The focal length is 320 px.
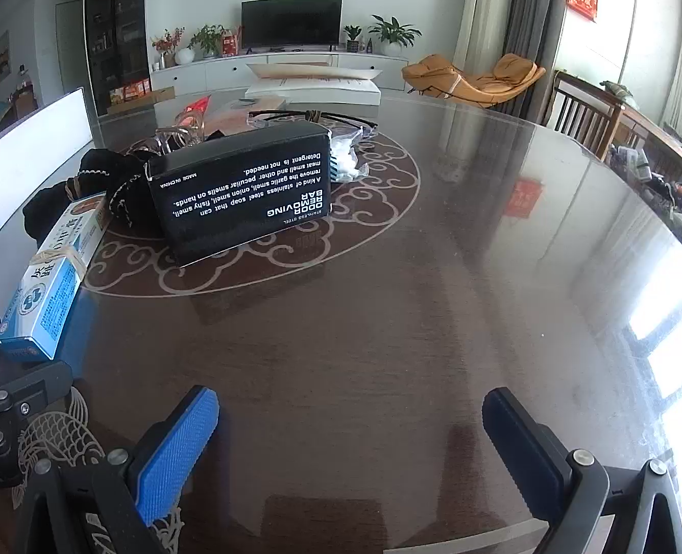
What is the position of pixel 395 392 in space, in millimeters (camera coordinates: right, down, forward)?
(23, 48, 124)

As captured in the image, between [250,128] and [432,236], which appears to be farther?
[250,128]

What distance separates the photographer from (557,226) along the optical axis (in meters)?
0.23

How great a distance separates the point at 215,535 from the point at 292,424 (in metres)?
0.06

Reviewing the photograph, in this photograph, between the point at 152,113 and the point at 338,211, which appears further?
the point at 152,113

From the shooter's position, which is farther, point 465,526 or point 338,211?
point 338,211

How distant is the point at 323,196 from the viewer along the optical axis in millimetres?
194

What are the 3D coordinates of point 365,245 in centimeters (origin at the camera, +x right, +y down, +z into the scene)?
(1.5, -1.9, 19.0)

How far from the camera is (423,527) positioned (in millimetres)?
83

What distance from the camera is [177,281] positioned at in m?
0.16

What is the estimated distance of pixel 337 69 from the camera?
0.46m

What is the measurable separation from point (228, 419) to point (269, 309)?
0.06 metres

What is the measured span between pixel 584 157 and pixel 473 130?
274 millimetres

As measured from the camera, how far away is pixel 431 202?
0.23 metres

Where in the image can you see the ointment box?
(55, 280)

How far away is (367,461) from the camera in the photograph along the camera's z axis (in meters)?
0.10

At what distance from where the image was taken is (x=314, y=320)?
0.485ft

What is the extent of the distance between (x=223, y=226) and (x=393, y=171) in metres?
0.16
